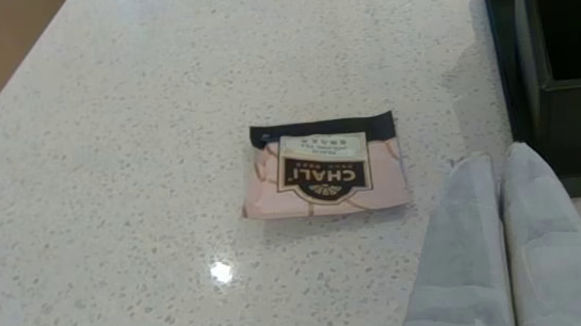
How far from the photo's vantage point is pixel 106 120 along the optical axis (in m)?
0.508

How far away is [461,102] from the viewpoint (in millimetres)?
437

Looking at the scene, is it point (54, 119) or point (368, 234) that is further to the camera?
point (54, 119)

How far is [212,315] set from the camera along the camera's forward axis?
0.354 m

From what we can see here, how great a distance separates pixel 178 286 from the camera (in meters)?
0.376

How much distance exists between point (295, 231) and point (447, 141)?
0.349ft

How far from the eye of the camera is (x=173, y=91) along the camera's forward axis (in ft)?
1.702

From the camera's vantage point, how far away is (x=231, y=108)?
0.487m

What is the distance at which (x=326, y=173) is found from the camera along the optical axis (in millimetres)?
401

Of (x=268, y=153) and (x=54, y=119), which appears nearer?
(x=268, y=153)

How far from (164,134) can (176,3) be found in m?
0.184

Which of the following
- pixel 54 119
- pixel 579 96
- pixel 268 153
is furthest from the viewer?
pixel 54 119

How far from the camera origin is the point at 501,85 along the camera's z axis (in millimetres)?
437

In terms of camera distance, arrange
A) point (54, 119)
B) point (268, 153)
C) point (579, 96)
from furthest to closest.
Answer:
point (54, 119) > point (268, 153) > point (579, 96)

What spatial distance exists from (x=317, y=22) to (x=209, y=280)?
25.4cm

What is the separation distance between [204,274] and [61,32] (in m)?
0.325

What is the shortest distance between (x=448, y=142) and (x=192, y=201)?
15.3 centimetres

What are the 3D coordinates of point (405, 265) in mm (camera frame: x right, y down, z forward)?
(59, 52, 346)

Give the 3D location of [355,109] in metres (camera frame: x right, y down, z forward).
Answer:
(0.044, -0.034, 0.456)

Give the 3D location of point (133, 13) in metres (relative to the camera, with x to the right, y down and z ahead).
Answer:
(-0.124, -0.122, 0.627)

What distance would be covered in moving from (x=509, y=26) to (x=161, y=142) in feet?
0.814

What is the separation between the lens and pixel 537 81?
329 millimetres
